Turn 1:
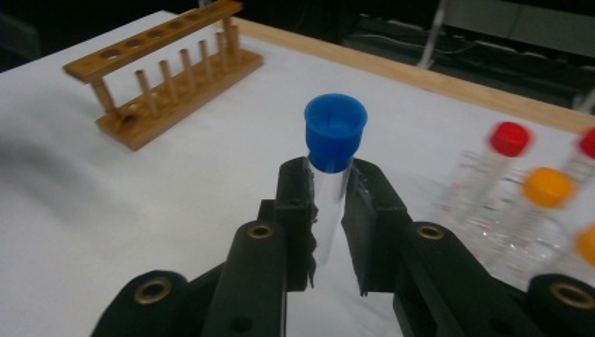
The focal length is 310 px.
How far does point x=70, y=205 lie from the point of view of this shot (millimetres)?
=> 290
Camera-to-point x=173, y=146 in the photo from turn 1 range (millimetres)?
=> 349
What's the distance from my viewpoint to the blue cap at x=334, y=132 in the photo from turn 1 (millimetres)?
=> 66
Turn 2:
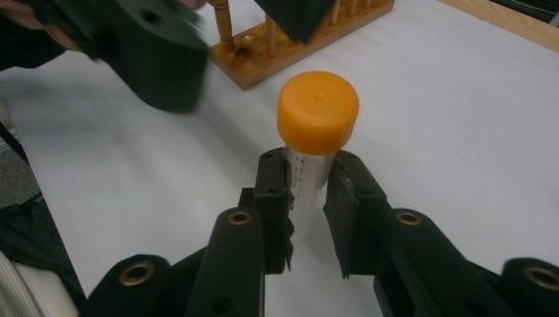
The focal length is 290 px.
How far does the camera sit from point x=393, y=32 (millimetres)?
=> 348
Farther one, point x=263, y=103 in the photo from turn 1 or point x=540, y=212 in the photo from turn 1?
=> point x=263, y=103 in the photo from turn 1
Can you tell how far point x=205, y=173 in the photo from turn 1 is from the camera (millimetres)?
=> 321
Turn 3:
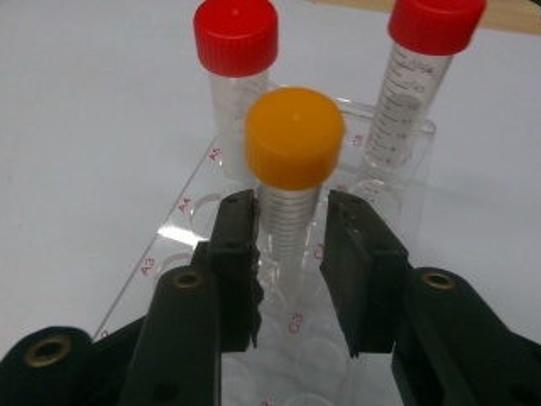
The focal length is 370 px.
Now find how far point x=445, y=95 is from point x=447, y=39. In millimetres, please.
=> 186
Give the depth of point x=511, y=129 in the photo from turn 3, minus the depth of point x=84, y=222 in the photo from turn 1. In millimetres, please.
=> -38
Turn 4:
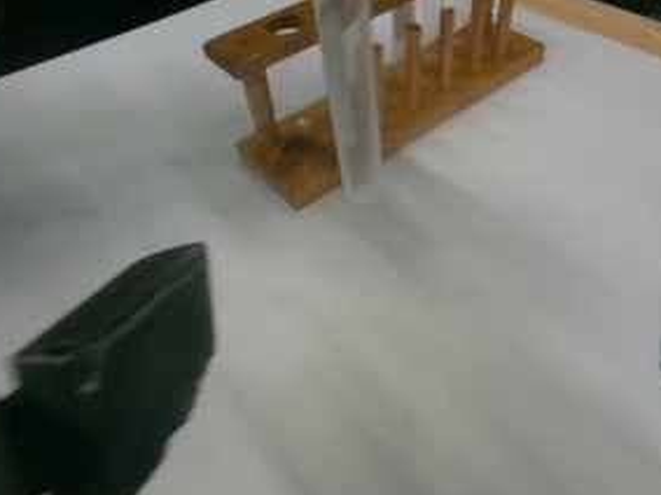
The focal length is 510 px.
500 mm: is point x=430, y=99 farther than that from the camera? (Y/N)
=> N
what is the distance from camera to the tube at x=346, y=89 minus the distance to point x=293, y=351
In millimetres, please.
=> -82
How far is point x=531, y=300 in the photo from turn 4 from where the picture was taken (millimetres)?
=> 248
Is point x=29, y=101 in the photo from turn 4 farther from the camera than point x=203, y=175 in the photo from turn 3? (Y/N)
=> Y
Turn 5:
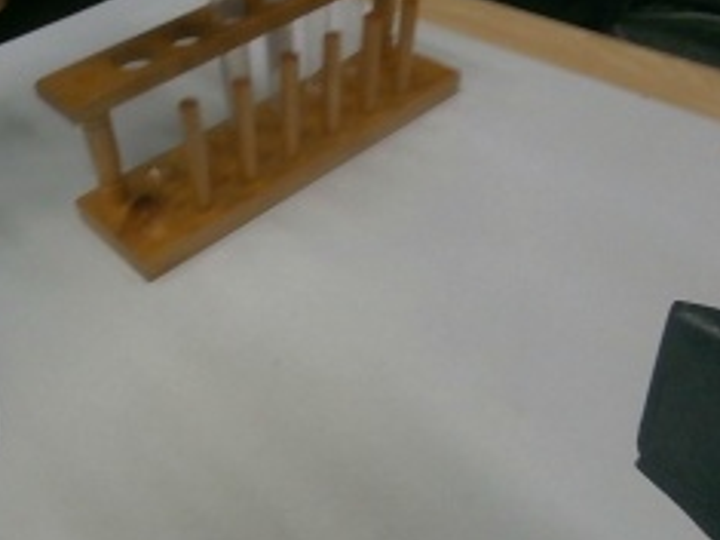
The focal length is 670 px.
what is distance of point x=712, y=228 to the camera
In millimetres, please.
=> 353
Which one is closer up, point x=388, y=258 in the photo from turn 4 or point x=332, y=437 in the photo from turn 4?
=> point x=332, y=437 in the photo from turn 4
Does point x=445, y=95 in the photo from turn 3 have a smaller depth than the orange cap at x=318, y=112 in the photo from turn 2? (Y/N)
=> N
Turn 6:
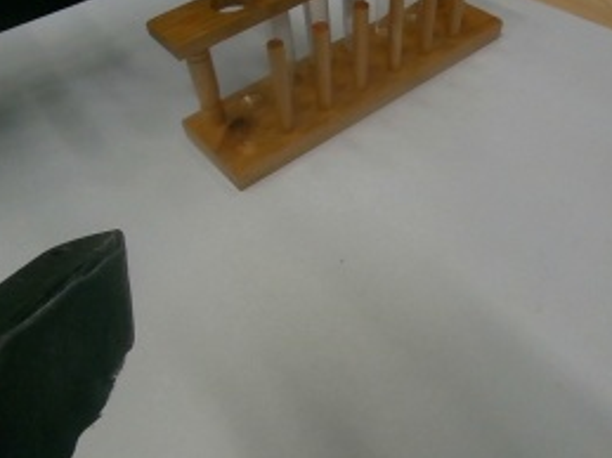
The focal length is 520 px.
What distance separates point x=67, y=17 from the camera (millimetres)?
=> 466
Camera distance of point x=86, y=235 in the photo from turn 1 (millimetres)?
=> 268
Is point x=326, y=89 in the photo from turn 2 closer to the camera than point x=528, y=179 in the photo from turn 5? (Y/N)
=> Y
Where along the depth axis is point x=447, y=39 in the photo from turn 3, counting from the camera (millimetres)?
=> 90
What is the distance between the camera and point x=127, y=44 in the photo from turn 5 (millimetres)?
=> 307
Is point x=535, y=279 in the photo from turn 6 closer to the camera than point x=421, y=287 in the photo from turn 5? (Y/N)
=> Y
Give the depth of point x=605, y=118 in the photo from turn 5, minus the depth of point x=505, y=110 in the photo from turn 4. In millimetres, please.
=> 72
